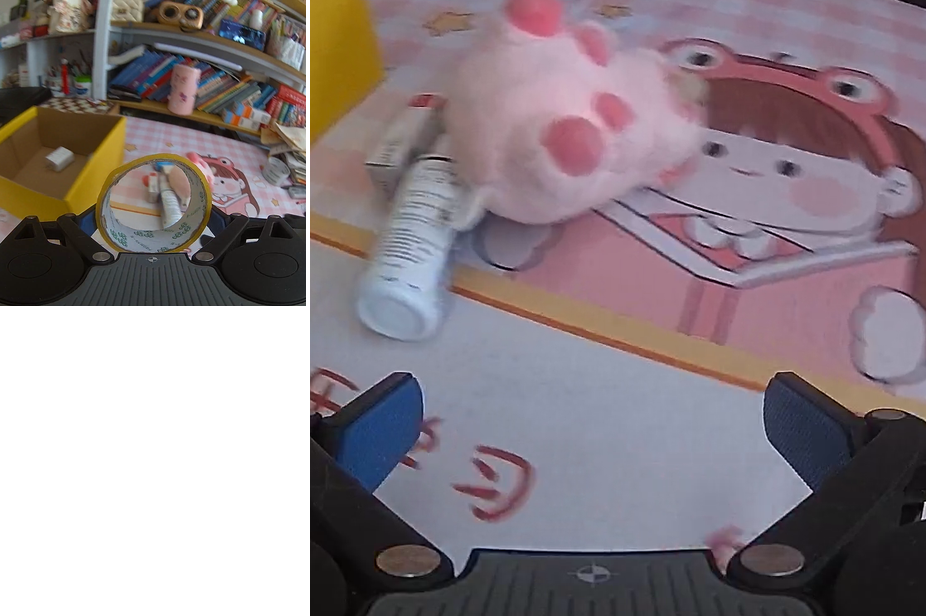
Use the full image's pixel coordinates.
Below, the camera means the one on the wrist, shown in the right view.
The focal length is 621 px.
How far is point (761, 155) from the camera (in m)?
0.290
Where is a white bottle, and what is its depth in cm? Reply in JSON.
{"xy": [412, 246], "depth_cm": 21.8}
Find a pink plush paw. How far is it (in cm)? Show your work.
Pixel: (570, 121)
Edges: (553, 120), (596, 167)
Size in pixels = sqrt((596 - 553)^2 + (167 - 120)^2) = 64 px
True size: about 2.2 cm
Depth = focal length * true size / size in pixels = 621 * 2.2 / 64 = 21.3 cm
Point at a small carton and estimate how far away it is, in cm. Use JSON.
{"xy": [402, 139], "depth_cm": 27.2}
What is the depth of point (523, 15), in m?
0.212
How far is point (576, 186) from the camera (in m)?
0.213
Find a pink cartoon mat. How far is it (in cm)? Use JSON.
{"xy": [779, 264], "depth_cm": 24.4}
